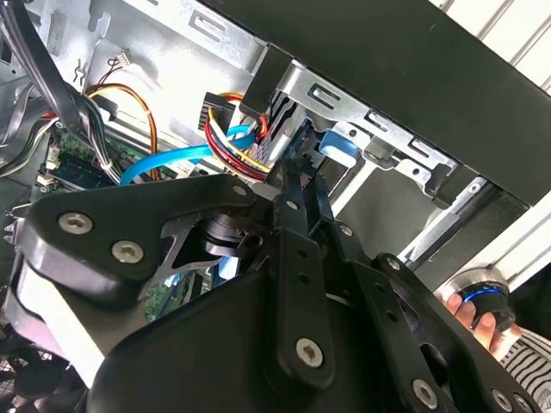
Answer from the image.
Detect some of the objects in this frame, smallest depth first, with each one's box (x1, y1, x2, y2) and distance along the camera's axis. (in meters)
1. blue plastic latch: [319, 131, 358, 168], 0.143 m
2. multicolored wire bundle: [205, 93, 270, 182], 0.162 m
3. blue flat cable: [120, 125, 255, 186], 0.202 m
4. black cable bundle: [0, 83, 34, 147], 0.206 m
5. black cable bundle: [0, 0, 121, 183], 0.211 m
6. green circuit board: [54, 130, 177, 179], 0.253 m
7. small white connector: [116, 52, 131, 67], 0.271 m
8. small white connector: [45, 159, 60, 170], 0.285 m
9. small white connector: [36, 174, 55, 187], 0.294 m
10. black cable bundle: [0, 120, 48, 178], 0.296 m
11. small white connector: [47, 146, 60, 160], 0.296 m
12. black computer fan: [0, 334, 86, 413], 0.323 m

